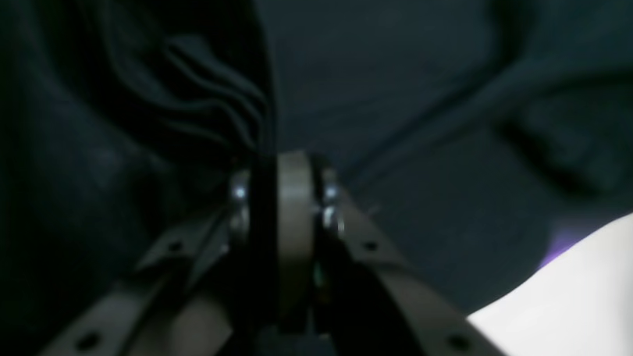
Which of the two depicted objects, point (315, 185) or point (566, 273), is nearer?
point (315, 185)

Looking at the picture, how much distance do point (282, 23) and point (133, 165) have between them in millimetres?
80

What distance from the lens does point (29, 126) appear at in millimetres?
123

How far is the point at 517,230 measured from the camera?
0.642ft

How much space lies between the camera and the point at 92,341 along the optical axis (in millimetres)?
59

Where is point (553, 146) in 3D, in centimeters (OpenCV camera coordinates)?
(10.5, -1.4, 20.0)

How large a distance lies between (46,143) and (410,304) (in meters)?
0.117

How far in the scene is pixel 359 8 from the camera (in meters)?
0.179

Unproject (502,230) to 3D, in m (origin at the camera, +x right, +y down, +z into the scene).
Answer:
(0.080, 0.023, 0.193)

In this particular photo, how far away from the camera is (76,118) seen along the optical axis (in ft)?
0.420

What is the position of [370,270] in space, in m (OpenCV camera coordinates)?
(0.009, 0.017, 0.078)

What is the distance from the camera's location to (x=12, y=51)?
0.405 feet

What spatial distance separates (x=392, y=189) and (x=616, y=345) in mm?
164

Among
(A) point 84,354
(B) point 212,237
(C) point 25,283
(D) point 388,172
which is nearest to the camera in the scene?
(A) point 84,354

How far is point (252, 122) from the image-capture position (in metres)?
0.135

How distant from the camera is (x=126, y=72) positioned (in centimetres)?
12.9

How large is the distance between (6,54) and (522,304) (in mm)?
231

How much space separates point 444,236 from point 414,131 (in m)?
0.046

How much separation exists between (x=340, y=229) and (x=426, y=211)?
0.322 ft

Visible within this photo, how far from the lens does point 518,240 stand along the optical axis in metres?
0.196

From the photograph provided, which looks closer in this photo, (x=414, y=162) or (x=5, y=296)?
(x=5, y=296)

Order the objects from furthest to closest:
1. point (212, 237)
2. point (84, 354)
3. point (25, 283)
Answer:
point (25, 283)
point (212, 237)
point (84, 354)

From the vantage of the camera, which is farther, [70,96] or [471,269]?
[471,269]
